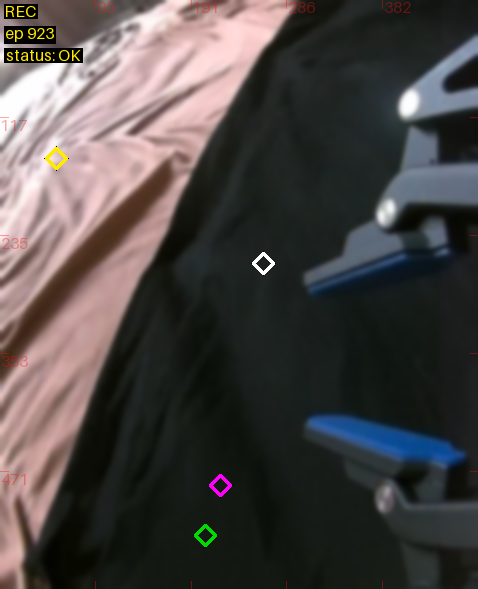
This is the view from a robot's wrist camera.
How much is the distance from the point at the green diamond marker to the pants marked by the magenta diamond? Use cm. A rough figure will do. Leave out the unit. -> 3
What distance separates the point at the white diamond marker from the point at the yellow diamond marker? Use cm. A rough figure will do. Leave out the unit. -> 41
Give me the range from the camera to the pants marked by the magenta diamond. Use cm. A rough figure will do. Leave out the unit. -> 16
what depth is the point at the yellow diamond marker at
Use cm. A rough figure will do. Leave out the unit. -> 46
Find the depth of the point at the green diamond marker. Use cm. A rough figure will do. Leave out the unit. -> 15
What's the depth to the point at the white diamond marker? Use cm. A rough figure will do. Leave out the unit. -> 22
